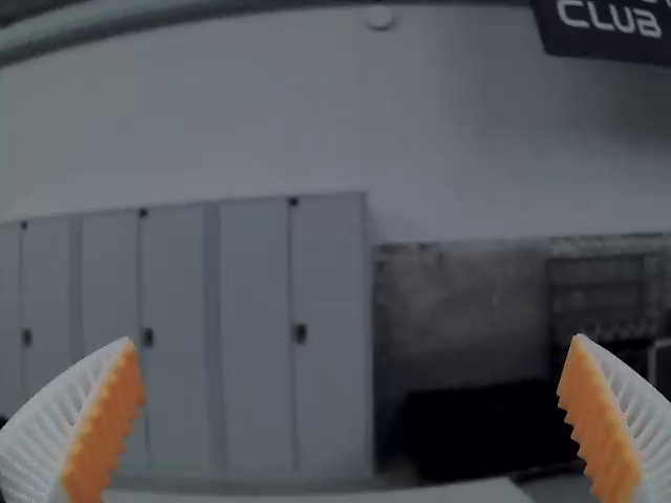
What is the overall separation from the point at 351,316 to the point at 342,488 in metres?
1.115

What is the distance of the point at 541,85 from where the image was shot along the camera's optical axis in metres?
4.280

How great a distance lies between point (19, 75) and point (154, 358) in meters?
2.867

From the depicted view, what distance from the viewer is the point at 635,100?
4.313 metres

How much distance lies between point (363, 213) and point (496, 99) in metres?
1.558

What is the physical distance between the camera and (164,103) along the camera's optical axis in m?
4.140

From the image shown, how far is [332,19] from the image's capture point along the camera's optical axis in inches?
166.83

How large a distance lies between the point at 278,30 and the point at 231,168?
1.176 m

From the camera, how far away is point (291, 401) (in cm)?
362.8

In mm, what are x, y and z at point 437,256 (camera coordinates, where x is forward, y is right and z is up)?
(4232, 694, 46)

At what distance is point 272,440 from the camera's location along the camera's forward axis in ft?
11.869

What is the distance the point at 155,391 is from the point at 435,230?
2295mm

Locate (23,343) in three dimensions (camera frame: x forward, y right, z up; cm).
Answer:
(361.7, -235.4, -59.6)

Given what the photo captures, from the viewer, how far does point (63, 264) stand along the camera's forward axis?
3.655 m

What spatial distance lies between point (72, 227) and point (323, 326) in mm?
1889

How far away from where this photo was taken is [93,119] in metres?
4.106

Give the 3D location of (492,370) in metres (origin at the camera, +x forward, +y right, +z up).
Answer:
(4.213, 1.129, -0.818)

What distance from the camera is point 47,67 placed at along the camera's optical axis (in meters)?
4.126
